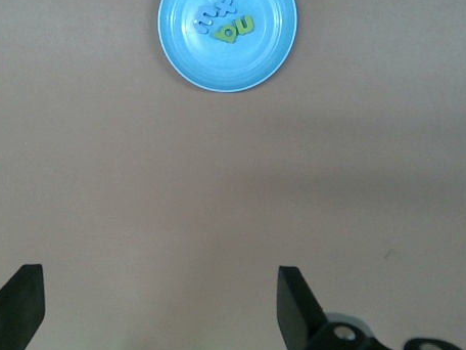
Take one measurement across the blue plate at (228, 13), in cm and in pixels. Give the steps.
Actual size ≈ 19.9 cm
Edge pixels: (158, 20), (296, 20)
Size in pixels = 296 − 158 = 138 px
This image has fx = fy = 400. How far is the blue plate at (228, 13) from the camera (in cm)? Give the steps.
Distance from the camera = focal length × actual size ÷ size in pixels = 400 × 19.9 ÷ 138 = 57.7 cm
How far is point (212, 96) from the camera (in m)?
0.615
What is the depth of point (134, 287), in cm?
67.7
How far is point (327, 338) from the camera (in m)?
0.103
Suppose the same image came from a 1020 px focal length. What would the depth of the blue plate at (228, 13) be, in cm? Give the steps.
Distance from the camera = focal length × actual size ÷ size in pixels = 1020 × 19.9 ÷ 138 = 147.1 cm
